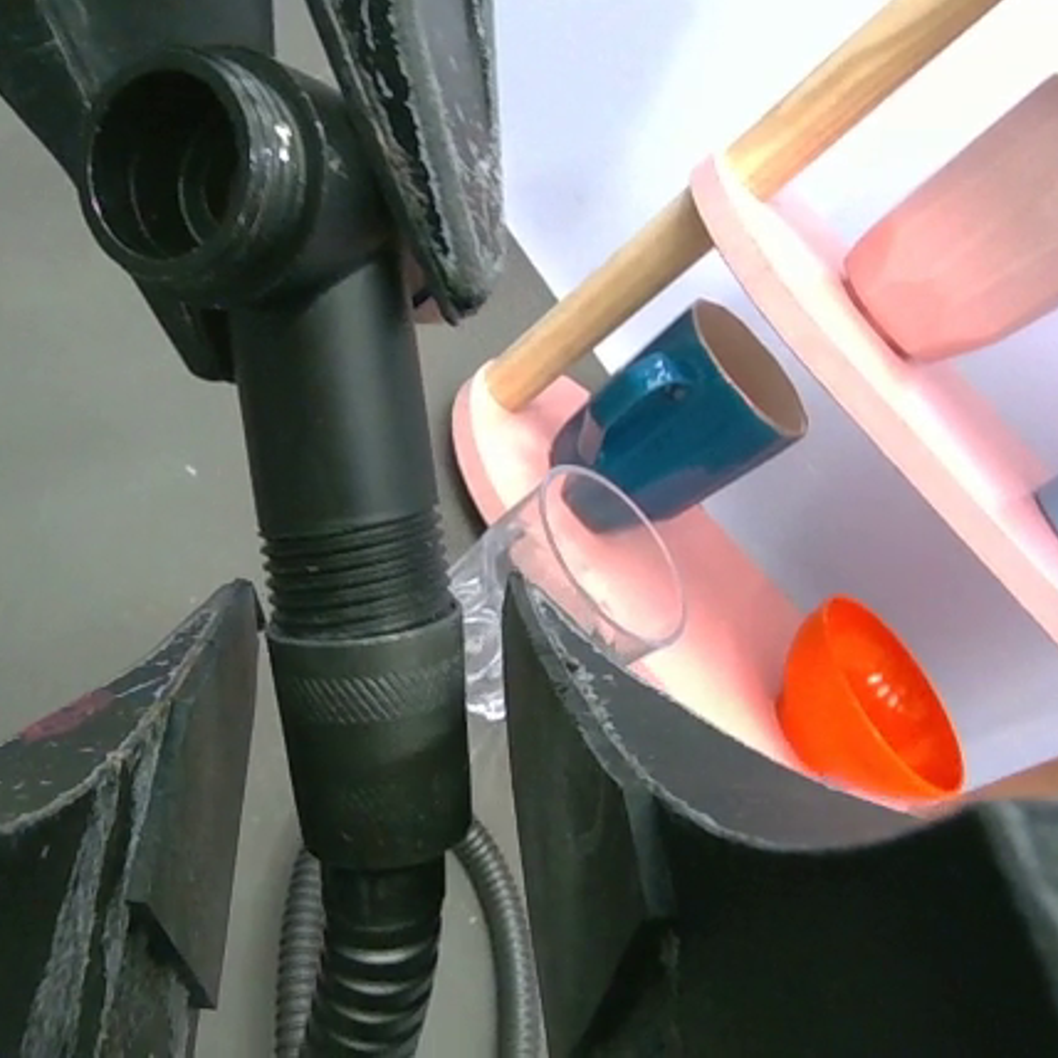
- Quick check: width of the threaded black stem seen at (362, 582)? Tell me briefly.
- Something like 0.011 m.
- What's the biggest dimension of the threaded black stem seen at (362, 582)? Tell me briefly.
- 0.019 m or so.
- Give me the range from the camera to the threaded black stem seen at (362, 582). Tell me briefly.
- The camera is 0.101 m from the threaded black stem seen at (362, 582).
